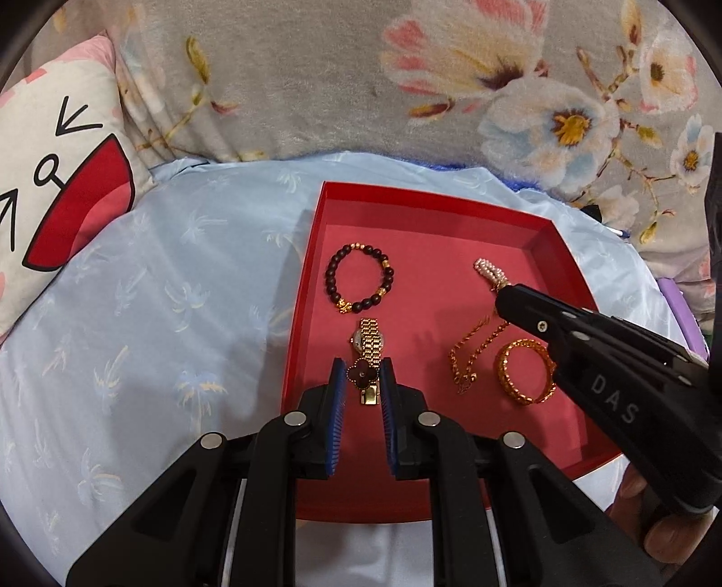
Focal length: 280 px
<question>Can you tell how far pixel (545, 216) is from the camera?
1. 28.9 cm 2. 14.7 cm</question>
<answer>1</answer>
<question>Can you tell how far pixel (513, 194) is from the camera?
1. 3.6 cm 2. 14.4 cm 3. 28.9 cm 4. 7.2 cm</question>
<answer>3</answer>
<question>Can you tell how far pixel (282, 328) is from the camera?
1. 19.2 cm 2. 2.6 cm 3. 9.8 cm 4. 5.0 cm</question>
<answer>1</answer>
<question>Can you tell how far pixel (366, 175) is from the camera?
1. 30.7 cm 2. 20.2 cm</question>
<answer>1</answer>
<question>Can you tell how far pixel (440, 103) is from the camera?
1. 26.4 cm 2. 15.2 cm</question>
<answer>1</answer>
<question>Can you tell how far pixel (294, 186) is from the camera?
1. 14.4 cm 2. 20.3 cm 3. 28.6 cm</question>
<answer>3</answer>
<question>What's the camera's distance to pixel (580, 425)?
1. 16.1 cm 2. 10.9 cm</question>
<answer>1</answer>
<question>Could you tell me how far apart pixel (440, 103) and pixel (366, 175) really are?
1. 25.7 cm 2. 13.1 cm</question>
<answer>2</answer>
